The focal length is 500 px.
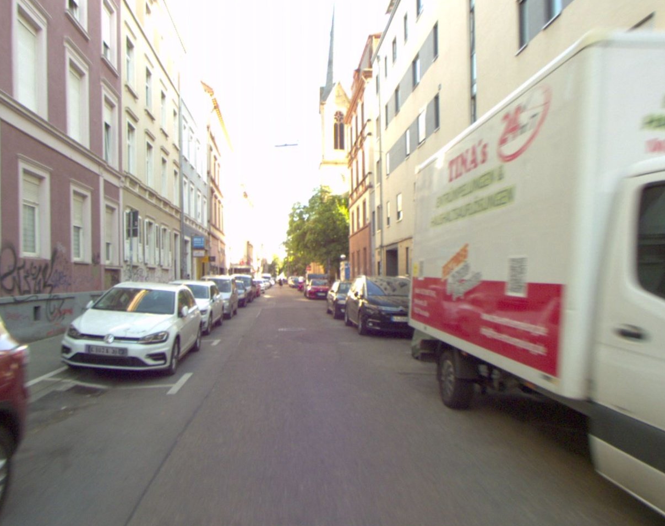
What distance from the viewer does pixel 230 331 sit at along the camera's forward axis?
15.3 meters

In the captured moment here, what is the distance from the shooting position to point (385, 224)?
3073cm

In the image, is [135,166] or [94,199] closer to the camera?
[94,199]

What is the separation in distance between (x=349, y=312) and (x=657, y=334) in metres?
12.9

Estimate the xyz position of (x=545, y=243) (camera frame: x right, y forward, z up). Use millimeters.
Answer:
(1496, 3809, 135)

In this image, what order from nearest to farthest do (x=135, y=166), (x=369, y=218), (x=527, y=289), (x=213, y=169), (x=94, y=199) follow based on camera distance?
(x=527, y=289)
(x=94, y=199)
(x=135, y=166)
(x=369, y=218)
(x=213, y=169)

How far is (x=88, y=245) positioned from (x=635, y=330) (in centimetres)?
1413

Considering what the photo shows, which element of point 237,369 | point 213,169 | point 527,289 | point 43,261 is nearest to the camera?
point 527,289

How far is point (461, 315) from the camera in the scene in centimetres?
539

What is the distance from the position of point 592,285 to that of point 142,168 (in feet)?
63.8

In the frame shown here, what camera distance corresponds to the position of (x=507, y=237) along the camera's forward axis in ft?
14.6

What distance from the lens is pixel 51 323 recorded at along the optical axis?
37.3ft

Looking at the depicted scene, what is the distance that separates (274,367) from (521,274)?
5956 millimetres

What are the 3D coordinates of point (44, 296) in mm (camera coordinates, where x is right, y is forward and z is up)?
(-6918, 11245, -790)

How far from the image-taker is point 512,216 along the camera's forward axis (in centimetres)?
432

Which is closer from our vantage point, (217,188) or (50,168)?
(50,168)

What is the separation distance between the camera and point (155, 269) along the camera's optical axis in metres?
21.5

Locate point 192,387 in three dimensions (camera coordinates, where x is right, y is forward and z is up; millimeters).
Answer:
(-2235, 7583, -1951)

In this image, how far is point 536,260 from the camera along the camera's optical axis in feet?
12.8

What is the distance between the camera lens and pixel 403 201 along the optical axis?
26135mm

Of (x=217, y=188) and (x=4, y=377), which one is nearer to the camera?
(x=4, y=377)

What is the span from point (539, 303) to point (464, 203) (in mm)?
1957

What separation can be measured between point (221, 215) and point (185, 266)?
19.3m
